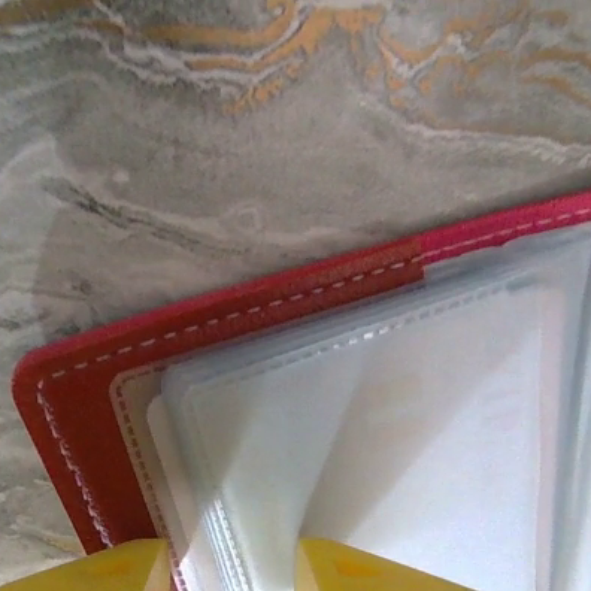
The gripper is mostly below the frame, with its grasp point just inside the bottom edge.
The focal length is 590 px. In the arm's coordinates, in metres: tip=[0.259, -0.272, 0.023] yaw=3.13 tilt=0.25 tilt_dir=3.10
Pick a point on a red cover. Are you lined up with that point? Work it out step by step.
Red cover: pixel (64, 378)
Where the gripper would land: (231, 570)
Offset right in the picture ≈ -0.021 m
Offset up in the picture ≈ 0.035 m
Picture right, in the arm's axes = (cos(yaw), sin(yaw)) = (cos(3.13), sin(3.13)) = (-1.000, 0.012)
Picture up, in the arm's axes = (-sin(yaw), cos(yaw)) = (-0.012, -1.000)
Move = offset right · picture right + offset up · picture up = -0.021 · (-1.000, 0.012) + 0.035 · (-0.012, -1.000) = (0.021, -0.035) m
Target = tip + move = (0.259, -0.272) + (0.021, -0.035) = (0.280, -0.307) m
Length of the move = √(0.021² + (-0.035)²) = 0.041 m
Lined up (within 0.02 m)? 0.041 ≥ 0.02, so no
